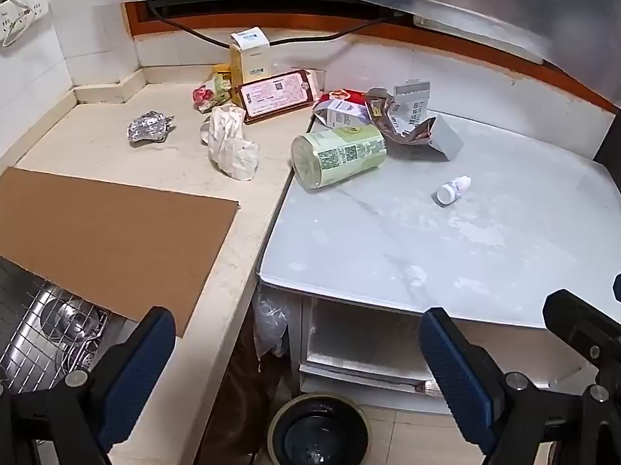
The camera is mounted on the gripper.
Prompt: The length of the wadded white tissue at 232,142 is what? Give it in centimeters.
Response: Around 10.0 cm

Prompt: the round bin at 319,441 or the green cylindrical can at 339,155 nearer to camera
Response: The green cylindrical can

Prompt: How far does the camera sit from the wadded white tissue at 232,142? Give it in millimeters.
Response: Around 383 mm

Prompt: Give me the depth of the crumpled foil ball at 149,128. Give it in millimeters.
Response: Around 447 mm

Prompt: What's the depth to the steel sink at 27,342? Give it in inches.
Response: Around 11.6 in

